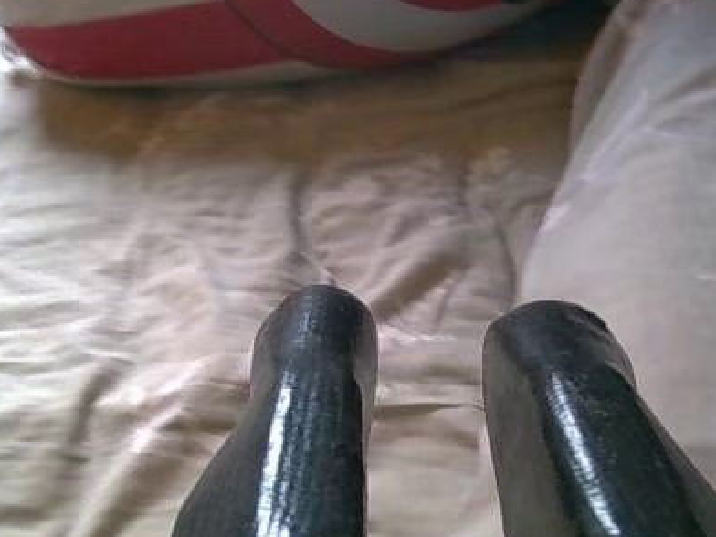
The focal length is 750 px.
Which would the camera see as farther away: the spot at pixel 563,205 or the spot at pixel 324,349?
The spot at pixel 563,205.

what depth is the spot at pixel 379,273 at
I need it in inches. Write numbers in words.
Twenty-one inches.

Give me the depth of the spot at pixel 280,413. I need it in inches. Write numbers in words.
Three inches.

